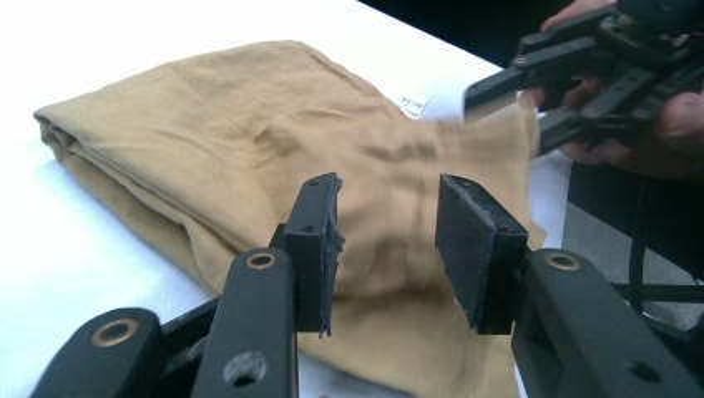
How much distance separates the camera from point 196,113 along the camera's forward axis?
191 millimetres

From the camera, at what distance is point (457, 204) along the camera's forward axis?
0.092 metres

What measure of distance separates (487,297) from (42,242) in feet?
0.534

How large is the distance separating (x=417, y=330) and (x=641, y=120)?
6.30 inches

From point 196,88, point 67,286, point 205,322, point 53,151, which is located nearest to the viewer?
point 205,322

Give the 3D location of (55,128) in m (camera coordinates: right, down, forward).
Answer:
(-0.134, -0.032, 0.162)

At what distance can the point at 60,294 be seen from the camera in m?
0.129

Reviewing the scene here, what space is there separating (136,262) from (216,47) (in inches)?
8.07

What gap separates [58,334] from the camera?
12.0 centimetres

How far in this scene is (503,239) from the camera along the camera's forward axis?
0.241ft

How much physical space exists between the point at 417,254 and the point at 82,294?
0.419ft

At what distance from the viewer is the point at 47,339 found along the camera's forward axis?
0.118 meters

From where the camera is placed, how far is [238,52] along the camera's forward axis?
0.738 feet

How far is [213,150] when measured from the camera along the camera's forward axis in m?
0.178

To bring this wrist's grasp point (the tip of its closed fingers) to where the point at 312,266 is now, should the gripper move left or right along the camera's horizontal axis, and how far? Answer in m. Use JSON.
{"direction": "left", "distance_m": 0.018}

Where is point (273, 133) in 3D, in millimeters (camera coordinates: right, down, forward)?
(-41, -35, 190)

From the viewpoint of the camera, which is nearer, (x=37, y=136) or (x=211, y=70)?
(x=37, y=136)

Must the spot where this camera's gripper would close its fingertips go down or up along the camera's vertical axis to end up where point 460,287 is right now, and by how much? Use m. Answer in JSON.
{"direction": "down", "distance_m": 0.020}

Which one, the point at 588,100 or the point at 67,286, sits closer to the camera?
the point at 67,286

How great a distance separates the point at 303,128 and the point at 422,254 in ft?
0.310

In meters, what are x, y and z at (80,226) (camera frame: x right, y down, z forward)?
(-0.114, 0.011, 0.150)

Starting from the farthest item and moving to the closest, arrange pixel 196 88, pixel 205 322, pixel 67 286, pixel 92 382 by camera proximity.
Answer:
1. pixel 196 88
2. pixel 67 286
3. pixel 205 322
4. pixel 92 382

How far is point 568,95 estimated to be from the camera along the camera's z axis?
0.806 feet

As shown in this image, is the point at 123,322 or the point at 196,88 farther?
the point at 196,88

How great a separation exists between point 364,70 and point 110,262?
259 mm

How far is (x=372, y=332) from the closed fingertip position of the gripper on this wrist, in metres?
0.058

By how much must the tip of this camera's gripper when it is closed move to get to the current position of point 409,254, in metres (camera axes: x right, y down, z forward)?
(0.014, 0.021, 0.038)
